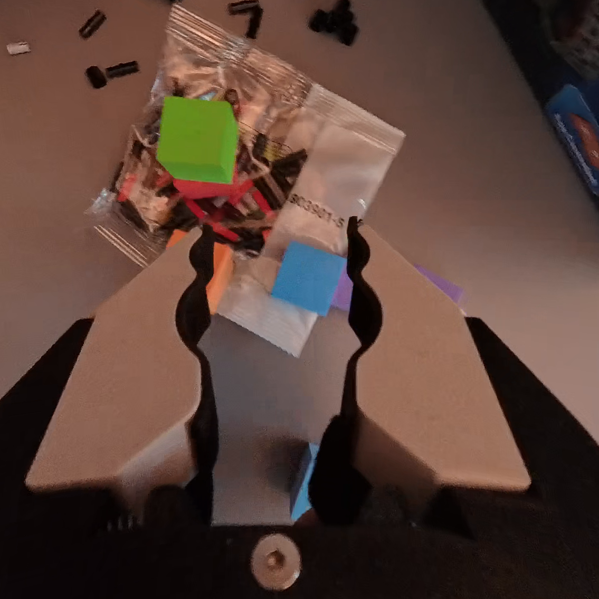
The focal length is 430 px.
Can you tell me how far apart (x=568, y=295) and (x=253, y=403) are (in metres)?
0.16

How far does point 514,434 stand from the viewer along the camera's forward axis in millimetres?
72

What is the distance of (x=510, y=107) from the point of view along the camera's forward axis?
0.22m

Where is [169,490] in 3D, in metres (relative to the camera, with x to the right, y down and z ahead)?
(-0.018, 0.026, 0.061)

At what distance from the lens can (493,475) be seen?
0.218ft

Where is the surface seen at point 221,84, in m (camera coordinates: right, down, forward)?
(-0.039, -0.108, 0.202)

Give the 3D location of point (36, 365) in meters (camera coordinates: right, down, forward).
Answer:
(-0.050, 0.012, 0.079)

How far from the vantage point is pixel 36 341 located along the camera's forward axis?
0.20 meters

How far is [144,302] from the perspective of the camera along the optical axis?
0.09m

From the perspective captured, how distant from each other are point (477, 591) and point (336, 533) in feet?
0.05

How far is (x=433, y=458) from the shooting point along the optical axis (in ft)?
0.22

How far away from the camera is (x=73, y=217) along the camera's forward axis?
0.677ft

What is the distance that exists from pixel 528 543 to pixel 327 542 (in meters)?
0.03

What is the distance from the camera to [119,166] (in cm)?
20.3

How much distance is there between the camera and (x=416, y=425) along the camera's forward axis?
0.07 meters
